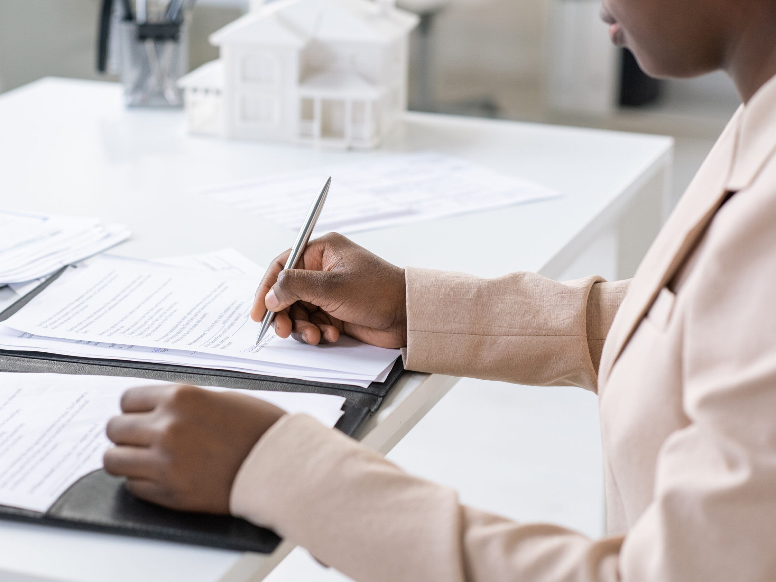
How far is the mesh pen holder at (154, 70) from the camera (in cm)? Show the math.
Opposite edges: (145, 24), (145, 106)
Actual span ≈ 9.1 cm
Span in the image = 106 − 24 = 82 px
Focal length ≈ 2210 px
Depth = focal length × actual span ÷ span in the image = 2210 × 9.1 ÷ 82 = 245.3 cm
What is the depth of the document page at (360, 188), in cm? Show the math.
Opposite edges: (206, 190), (556, 195)
Actual span ≈ 33.4 cm
Span in the image = √((556 − 206)² + (195 − 190)²) = 350 px
Depth = focal length × actual span ÷ span in the image = 2210 × 33.4 ÷ 350 = 210.9 cm
